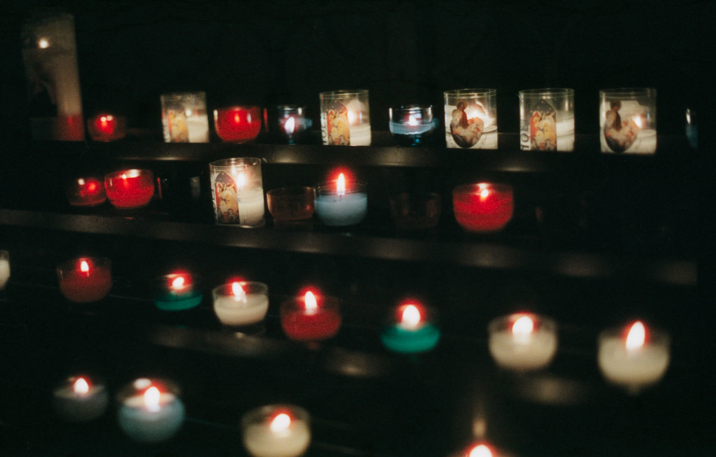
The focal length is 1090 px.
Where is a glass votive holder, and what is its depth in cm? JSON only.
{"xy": [633, 355], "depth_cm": 104.0}
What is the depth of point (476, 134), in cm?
108.0
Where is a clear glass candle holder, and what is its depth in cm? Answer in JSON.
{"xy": [238, 192], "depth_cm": 115.7}
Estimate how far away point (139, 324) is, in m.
1.224
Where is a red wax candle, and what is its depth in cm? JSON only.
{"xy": [311, 317], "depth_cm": 113.9}
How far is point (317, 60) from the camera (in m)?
1.255
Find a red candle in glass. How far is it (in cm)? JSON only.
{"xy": [483, 206], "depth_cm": 107.2}
